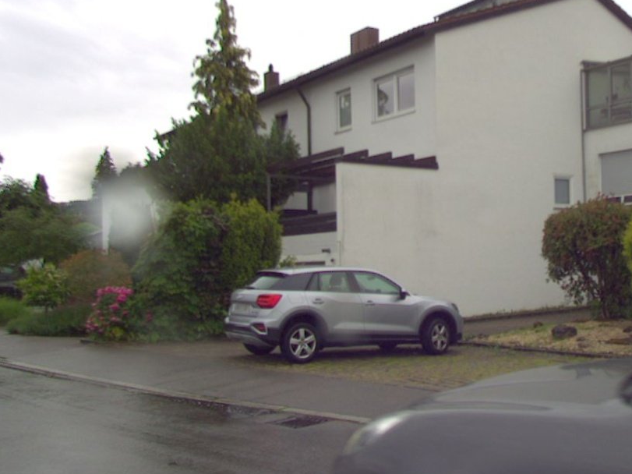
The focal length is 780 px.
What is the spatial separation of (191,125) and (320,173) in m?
4.88

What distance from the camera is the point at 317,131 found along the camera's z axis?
1002 inches

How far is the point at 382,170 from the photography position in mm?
19222

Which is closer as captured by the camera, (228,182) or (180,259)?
(180,259)

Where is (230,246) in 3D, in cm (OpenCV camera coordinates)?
(-171, 21, 1642)

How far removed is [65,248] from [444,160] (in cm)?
1441

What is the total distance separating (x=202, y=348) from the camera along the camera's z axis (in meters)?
15.0

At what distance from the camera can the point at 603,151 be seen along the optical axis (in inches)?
890

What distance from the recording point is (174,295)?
15916 millimetres

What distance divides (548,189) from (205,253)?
10999mm

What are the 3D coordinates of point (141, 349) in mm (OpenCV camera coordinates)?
(-3139, 2019, 14792)

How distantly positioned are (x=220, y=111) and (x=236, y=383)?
609 inches

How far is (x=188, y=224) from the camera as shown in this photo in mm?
15903

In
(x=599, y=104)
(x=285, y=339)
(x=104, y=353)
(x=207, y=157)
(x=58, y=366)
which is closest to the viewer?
(x=285, y=339)

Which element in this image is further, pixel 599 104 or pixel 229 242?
pixel 599 104

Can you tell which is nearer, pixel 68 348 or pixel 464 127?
pixel 68 348

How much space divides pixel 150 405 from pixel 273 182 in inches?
350

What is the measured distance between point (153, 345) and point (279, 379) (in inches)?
221

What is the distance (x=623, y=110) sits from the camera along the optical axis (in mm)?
22501

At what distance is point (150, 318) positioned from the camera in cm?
1586

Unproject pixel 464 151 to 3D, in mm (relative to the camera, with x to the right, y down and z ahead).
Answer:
(4014, -2243, 20677)

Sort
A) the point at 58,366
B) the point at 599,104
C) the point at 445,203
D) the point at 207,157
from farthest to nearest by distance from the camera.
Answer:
1. the point at 599,104
2. the point at 207,157
3. the point at 445,203
4. the point at 58,366

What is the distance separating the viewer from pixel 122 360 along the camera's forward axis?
43.4 feet
